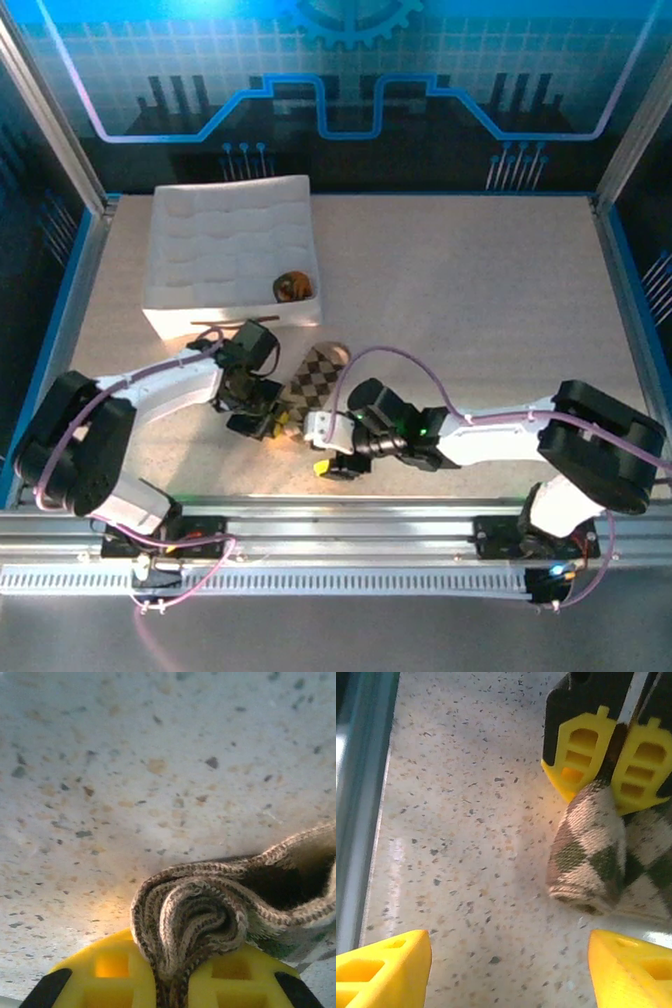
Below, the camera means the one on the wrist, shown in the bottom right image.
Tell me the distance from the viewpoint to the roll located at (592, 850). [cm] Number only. 11.3
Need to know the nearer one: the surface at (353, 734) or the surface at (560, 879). surface at (560, 879)
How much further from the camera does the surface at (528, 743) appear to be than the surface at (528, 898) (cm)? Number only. 3.9
